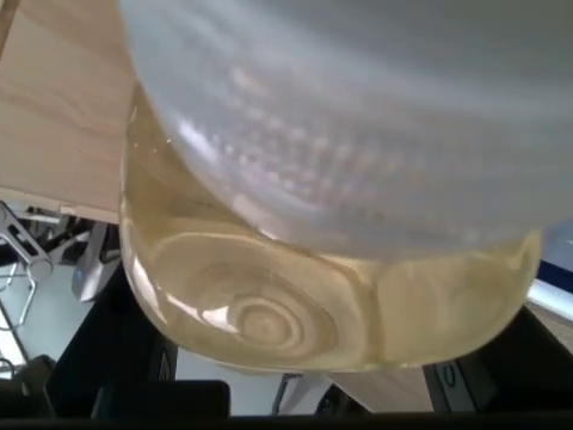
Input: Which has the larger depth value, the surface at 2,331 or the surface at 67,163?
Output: the surface at 2,331
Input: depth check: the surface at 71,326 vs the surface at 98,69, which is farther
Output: the surface at 71,326
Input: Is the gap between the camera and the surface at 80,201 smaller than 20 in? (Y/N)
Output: N
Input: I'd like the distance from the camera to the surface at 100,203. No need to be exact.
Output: approx. 25 in
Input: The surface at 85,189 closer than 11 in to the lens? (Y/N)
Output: N
